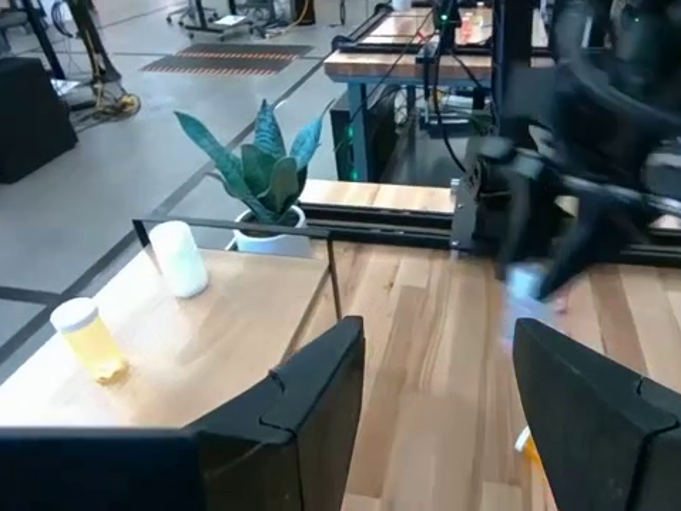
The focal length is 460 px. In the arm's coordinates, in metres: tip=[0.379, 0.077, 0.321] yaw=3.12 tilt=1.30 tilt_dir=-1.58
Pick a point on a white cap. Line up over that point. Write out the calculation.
White cap: pixel (76, 313)
Going straight down, the gripper lands: below the picture
Gap right in the picture ≈ -0.235 m
Gap up in the picture ≈ 0.149 m
Picture right, in the arm's axes = (cos(yaw), sin(yaw)) = (cos(3.12), sin(3.12)) = (-1.000, 0.022)
Picture up, in the arm's axes = (-sin(yaw), cos(yaw)) = (-0.022, -1.000)
Move = gap right * picture right + gap up * picture up = -0.235 * (-1.000, 0.022) + 0.149 * (-0.022, -1.000) = (0.232, -0.154) m
Goal = tip + move = (0.379, 0.077) + (0.232, -0.154) = (0.611, -0.077) m
Length of the move = sqrt(0.232^2 + (-0.154)^2) = 0.278 m
Lined up before the move (within 0.02 m)? 0.278 >= 0.02, so no
